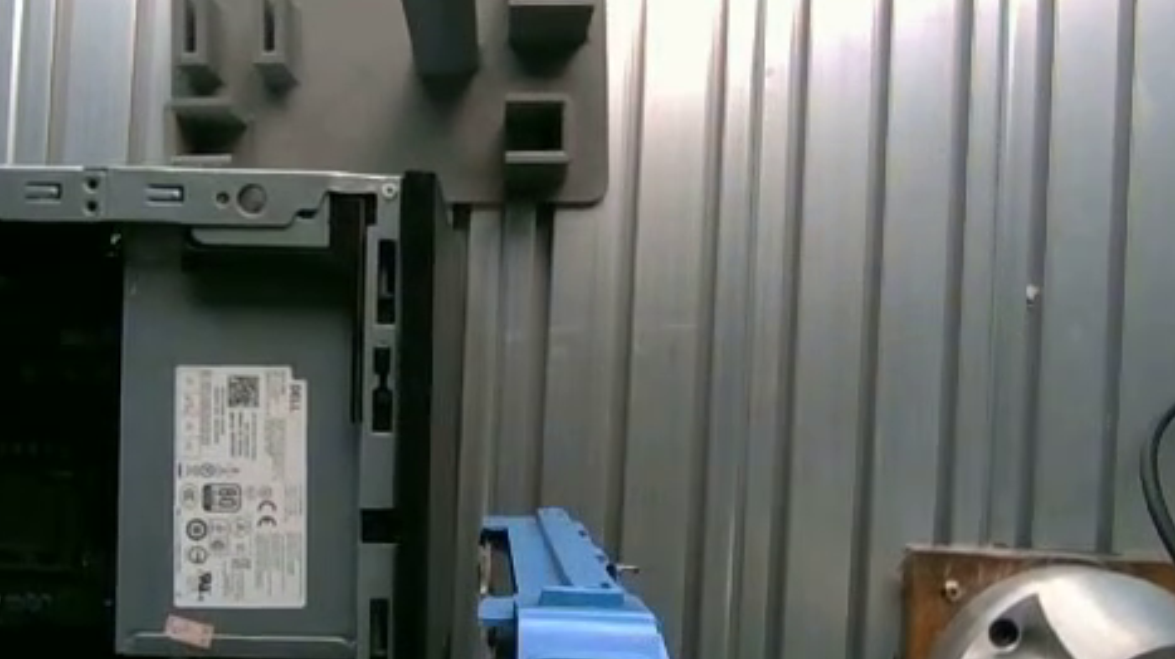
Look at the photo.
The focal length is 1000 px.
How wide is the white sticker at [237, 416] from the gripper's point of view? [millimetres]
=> 42 millimetres.
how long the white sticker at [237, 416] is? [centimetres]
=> 8 centimetres.
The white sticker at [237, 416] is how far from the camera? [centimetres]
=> 32 centimetres.
